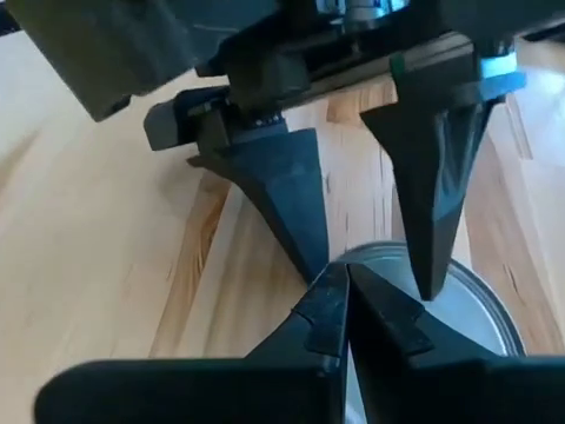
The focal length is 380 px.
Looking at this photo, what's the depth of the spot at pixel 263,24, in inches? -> 4.6
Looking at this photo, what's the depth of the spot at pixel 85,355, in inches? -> 6.0
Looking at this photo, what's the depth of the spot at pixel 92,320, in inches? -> 6.3
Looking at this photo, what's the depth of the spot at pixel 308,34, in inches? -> 4.5
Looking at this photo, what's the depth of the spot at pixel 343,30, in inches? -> 4.4
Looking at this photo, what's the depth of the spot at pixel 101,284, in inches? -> 6.7
